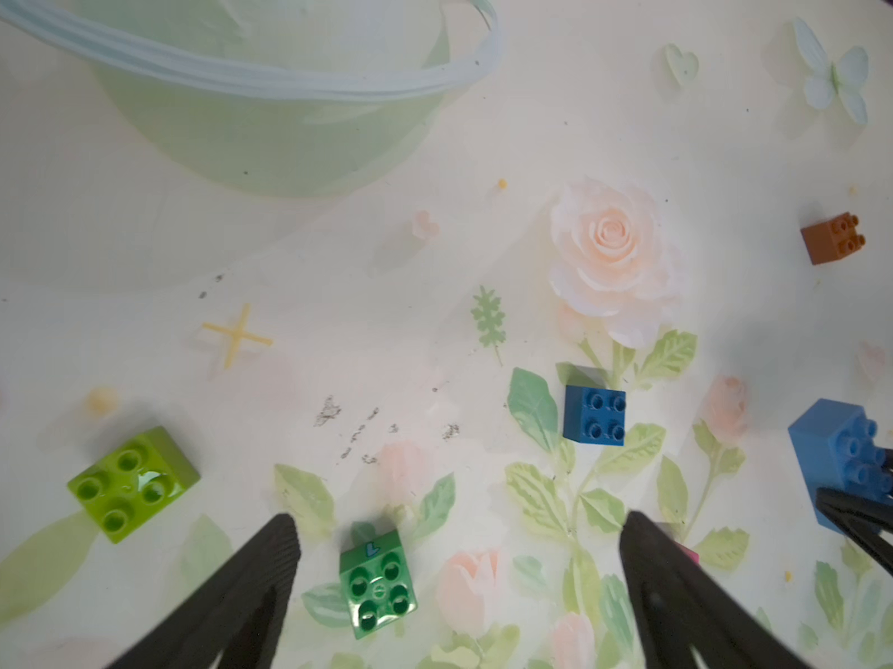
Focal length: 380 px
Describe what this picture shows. Several colorful toy bricks are spread over a pale surface with a floral pattern, with a see-through container at the top left and dark gripper fingers at the bottom.
gripper axis vs the green brick at x=379, y=585: inside 5 cm? no
Along the gripper's forward direction, how far do the fingertips have left to the brown brick at x=834, y=238? Answer in a sentence. Ignoring sideways offset, the brown brick at x=834, y=238 is ahead of the fingertips along the approach axis by 24.7 cm.
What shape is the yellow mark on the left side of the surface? A cross, like an X
how far left or right do the fingers have to go to be in line with the brown brick at x=834, y=238
Answer in a sentence. Measured left/right from the fingertips, the brown brick at x=834, y=238 sits 31.1 cm right.
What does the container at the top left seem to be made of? It seems to be made of translucent plastic.
